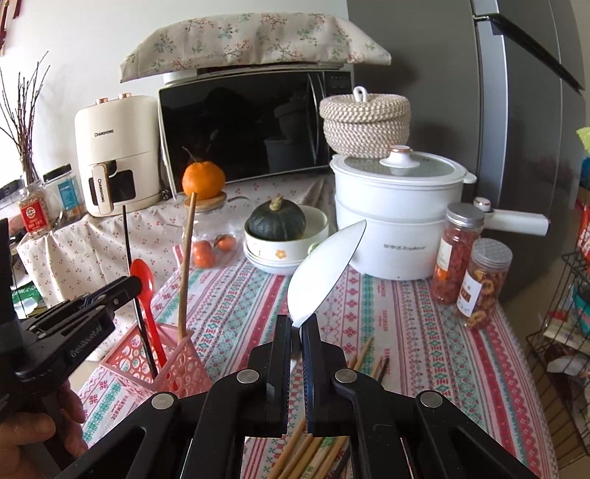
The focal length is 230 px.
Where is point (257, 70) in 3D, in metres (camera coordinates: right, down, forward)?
(-0.086, -0.394, 0.508)

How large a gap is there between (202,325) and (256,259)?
6.00 inches

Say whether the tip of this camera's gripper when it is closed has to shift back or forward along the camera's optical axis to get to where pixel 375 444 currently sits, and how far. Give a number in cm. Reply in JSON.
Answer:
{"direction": "back", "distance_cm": 7.7}

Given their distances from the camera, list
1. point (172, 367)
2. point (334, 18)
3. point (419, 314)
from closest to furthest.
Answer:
point (172, 367) → point (419, 314) → point (334, 18)

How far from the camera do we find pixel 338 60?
520 mm

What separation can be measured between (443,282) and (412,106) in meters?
0.539

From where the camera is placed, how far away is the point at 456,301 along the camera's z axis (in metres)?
0.367

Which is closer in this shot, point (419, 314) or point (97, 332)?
point (97, 332)

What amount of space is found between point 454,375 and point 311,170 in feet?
1.823

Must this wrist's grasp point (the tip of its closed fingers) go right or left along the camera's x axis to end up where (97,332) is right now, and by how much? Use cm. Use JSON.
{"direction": "left", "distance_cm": 12.3}

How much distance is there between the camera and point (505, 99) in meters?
0.367

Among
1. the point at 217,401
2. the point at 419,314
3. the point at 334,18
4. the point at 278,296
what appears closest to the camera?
the point at 217,401

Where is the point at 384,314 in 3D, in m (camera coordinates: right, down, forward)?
(0.131, 0.099, 0.381)

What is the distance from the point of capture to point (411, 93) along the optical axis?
62.8cm

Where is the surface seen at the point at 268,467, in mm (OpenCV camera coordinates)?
(-27, 214, 201)

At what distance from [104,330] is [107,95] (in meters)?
0.911

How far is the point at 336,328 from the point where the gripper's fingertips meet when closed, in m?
0.257

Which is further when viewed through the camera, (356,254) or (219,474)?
(356,254)

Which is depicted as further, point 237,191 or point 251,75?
point 237,191

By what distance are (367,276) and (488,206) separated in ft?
0.867

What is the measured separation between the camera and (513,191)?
48.5 cm

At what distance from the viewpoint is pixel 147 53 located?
1.228 feet

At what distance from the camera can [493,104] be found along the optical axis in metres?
0.401

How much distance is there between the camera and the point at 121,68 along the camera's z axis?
35.7cm

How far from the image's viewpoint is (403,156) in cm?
40.9

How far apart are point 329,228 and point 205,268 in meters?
0.253

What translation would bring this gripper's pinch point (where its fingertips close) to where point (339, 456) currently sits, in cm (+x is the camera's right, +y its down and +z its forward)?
(4.1, 16.7, 7.7)
